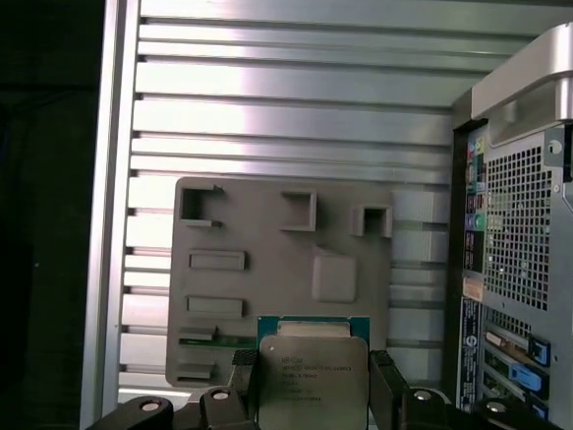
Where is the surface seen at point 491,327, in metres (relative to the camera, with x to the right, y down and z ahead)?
(0.182, 0.099, 0.342)

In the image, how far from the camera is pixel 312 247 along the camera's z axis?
0.39 m

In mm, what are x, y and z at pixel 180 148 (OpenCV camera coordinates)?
(-109, -69, 401)

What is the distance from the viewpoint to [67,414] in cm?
123.3

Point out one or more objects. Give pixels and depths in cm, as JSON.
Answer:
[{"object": "cpu", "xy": [306, 366], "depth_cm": 15.1}, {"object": "grey fixture", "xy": [272, 257], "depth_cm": 39.0}]

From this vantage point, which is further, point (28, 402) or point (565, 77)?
point (28, 402)

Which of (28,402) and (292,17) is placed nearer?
(292,17)

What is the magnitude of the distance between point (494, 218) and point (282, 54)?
0.26 metres

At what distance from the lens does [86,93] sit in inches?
48.71

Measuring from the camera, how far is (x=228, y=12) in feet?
1.32

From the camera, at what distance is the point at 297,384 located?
5.94 inches

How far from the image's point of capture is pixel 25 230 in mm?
1235

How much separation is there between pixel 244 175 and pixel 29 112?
1186 mm

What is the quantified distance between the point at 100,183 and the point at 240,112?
0.16 metres

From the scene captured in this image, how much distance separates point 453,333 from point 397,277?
73 mm

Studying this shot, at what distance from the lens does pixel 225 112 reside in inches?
15.76

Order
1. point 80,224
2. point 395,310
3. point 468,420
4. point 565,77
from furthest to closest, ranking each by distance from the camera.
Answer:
point 80,224, point 395,310, point 565,77, point 468,420

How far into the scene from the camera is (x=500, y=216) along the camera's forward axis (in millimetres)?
312
